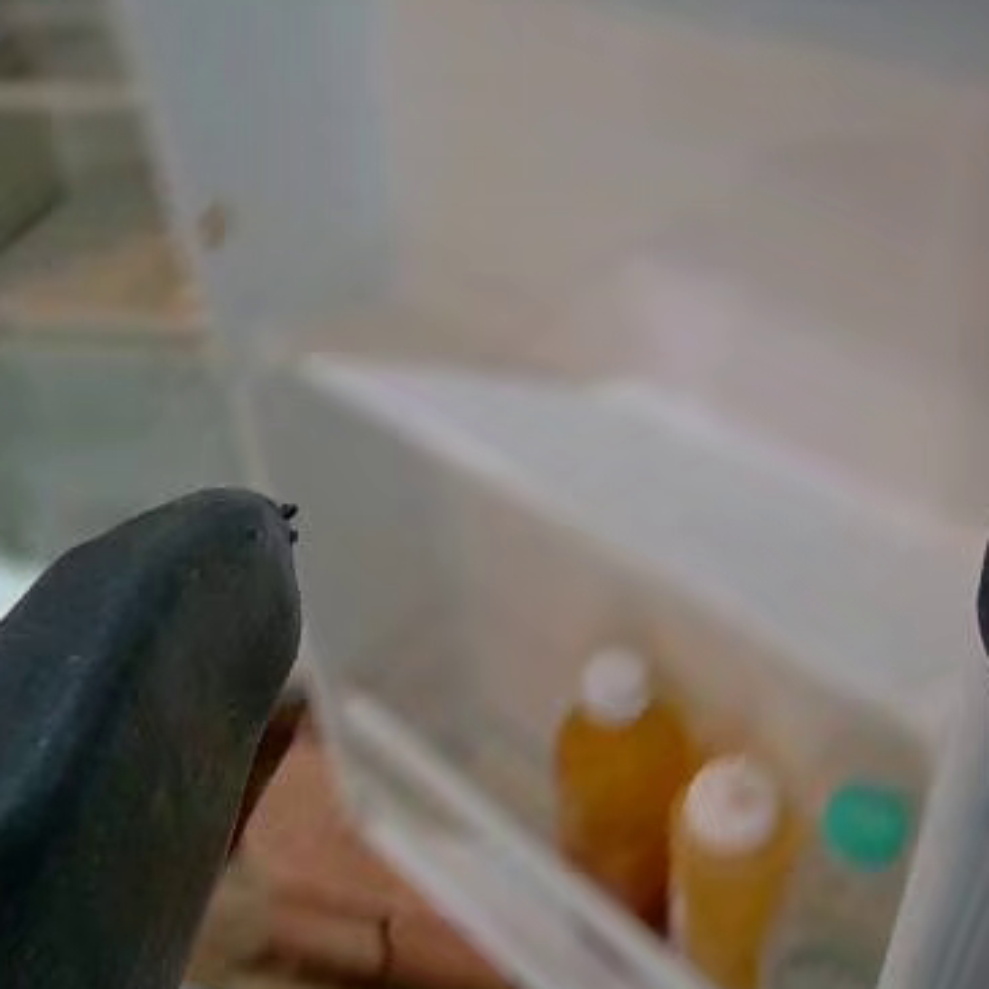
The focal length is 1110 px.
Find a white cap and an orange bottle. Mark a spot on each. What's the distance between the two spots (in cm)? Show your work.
White cap: pixel (730, 808), depth ~ 46.6 cm
Orange bottle: pixel (621, 754), depth ~ 49.9 cm
Gap across the image ~ 4.7 cm
Depth gap = 49.9 - 46.6 = 3.3 cm
Distance = sqrt(gap across the image**2 + depth gap**2) = sqrt(4.7**2 + 3.3**2) = 5.7 cm
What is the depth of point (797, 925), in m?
0.463
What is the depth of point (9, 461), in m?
0.859
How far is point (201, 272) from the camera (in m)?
0.449
